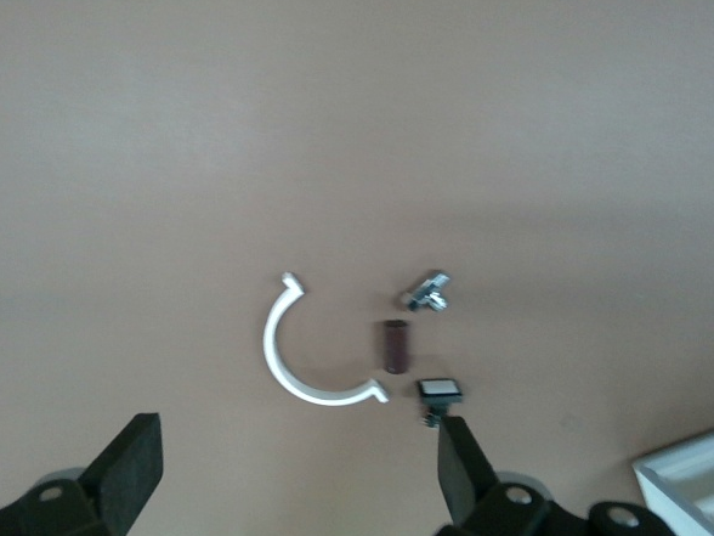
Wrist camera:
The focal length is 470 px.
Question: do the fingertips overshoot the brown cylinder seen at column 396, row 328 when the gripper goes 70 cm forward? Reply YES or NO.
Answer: YES.

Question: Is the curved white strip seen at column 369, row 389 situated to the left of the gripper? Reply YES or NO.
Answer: NO.

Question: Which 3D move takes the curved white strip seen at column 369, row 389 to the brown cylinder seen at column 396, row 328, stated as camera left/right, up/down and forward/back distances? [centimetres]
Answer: Right: 3.0 cm, up: 7.8 cm, back: 1.8 cm.

